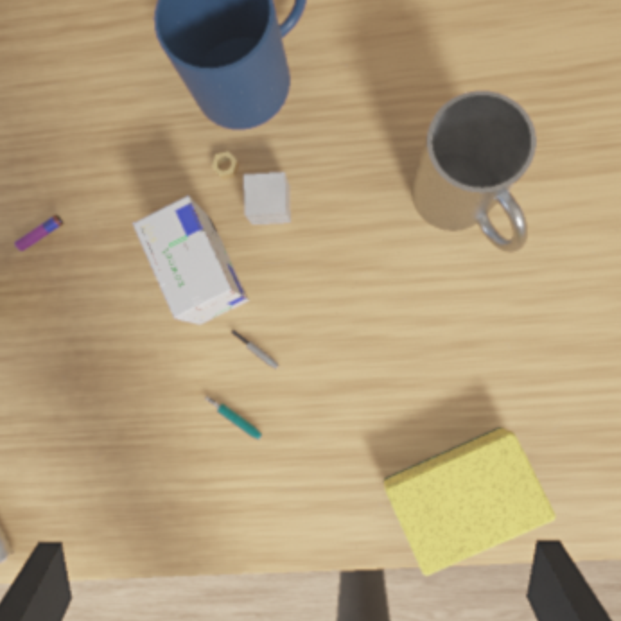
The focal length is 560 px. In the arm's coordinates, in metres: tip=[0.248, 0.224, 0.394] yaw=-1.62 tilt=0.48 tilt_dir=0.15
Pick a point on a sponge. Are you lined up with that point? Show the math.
Sponge: pixel (467, 499)
Spot straight below the gripper: (339, 421)
Offset right in the picture: about 0.092 m
Offset up in the picture: about -0.051 m
Picture right, in the arm's axes = (cos(yaw), sin(yaw)) = (cos(-1.62), sin(-1.62)) = (-0.049, -0.999)
Picture up, in the arm's axes = (-sin(yaw), cos(yaw)) = (0.999, -0.049)
Move = offset right * picture right + offset up * picture up = 0.092 * (-0.049, -0.999) + (-0.051) * (0.999, -0.049) = (-0.055, -0.089) m
Target = tip + move = (0.248, 0.224) + (-0.055, -0.089) = (0.193, 0.135) m
Distance to move = sqrt((-0.055)^2 + (-0.089)^2) = 0.105 m
Lined up (within 0.02 m)? 0.105 >= 0.02, so no
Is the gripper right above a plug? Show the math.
Plug: pixel (236, 419)
Spot straight below the gripper: (339, 421)
Offset right in the picture: about -0.083 m
Offset up in the picture: about 0.003 m
Picture right, in the arm's axes = (cos(yaw), sin(yaw)) = (cos(-1.62), sin(-1.62)) = (-0.049, -0.999)
Picture up, in the arm's axes = (-sin(yaw), cos(yaw)) = (0.999, -0.049)
Move = offset right * picture right + offset up * picture up = -0.083 * (-0.049, -0.999) + 0.003 * (0.999, -0.049) = (0.007, 0.083) m
Target = tip + move = (0.248, 0.224) + (0.007, 0.083) = (0.255, 0.307) m
Distance to move = sqrt(0.007^2 + 0.083^2) = 0.083 m
Lined up (within 0.02 m)? 0.083 >= 0.02, so no
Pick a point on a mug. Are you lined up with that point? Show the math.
Mug: pixel (478, 158)
Spot straight below the gripper: (339, 421)
Offset right in the picture: about 0.115 m
Offset up in the picture: about 0.211 m
Picture right, in the arm's axes = (cos(yaw), sin(yaw)) = (cos(-1.62), sin(-1.62)) = (-0.049, -0.999)
Picture up, in the arm's axes = (-sin(yaw), cos(yaw)) = (0.999, -0.049)
Move = offset right * picture right + offset up * picture up = 0.115 * (-0.049, -0.999) + 0.211 * (0.999, -0.049) = (0.205, -0.125) m
Target = tip + move = (0.248, 0.224) + (0.205, -0.125) = (0.453, 0.099) m
Distance to move = sqrt(0.205^2 + (-0.125)^2) = 0.240 m
Lined up (within 0.02 m)? 0.240 >= 0.02, so no
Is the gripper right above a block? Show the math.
Block: pixel (266, 198)
Spot straight below the gripper: (339, 421)
Offset right in the picture: about -0.055 m
Offset up in the picture: about 0.177 m
Picture right, in the arm's axes = (cos(yaw), sin(yaw)) = (cos(-1.62), sin(-1.62)) = (-0.049, -0.999)
Picture up, in the arm's axes = (-sin(yaw), cos(yaw)) = (0.999, -0.049)
Move = offset right * picture right + offset up * picture up = -0.055 * (-0.049, -0.999) + 0.177 * (0.999, -0.049) = (0.180, 0.046) m
Target = tip + move = (0.248, 0.224) + (0.180, 0.046) = (0.428, 0.270) m
Distance to move = sqrt(0.180^2 + 0.046^2) = 0.186 m
Lined up (within 0.02 m)? 0.186 >= 0.02, so no
